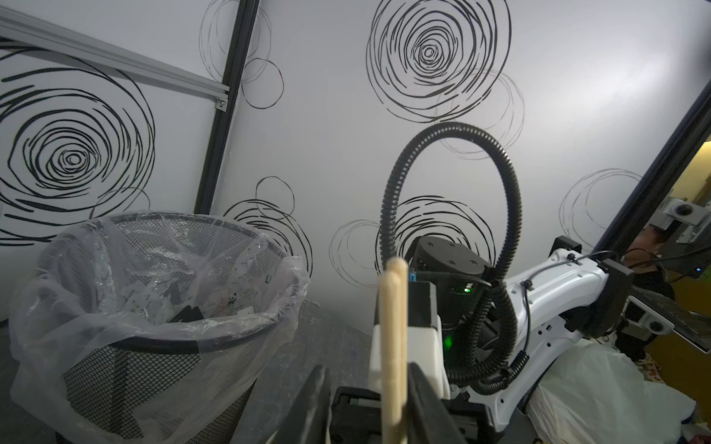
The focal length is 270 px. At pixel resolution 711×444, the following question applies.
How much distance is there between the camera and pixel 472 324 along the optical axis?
0.217m

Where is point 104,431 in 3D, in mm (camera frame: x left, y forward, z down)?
(201, 224, 158)

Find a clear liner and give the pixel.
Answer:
(148, 268)

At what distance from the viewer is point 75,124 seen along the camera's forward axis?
18.01 inches

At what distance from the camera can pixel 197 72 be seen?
627 millimetres

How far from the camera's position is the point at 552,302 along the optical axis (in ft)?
1.058

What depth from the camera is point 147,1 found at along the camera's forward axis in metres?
0.478

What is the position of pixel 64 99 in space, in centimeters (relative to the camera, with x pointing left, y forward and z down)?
(45.1, 43.1, -18.0)

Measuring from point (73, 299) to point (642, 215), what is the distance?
94.7cm

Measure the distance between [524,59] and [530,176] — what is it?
251mm

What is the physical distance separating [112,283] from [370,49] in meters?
0.644

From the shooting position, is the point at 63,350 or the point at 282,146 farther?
the point at 282,146

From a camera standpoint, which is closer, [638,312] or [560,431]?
[560,431]

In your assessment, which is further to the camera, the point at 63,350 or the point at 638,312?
the point at 638,312

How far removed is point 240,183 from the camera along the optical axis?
0.786 metres

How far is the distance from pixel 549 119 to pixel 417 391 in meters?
0.736

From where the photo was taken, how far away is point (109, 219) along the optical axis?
0.315m

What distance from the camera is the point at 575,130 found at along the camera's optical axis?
601 mm
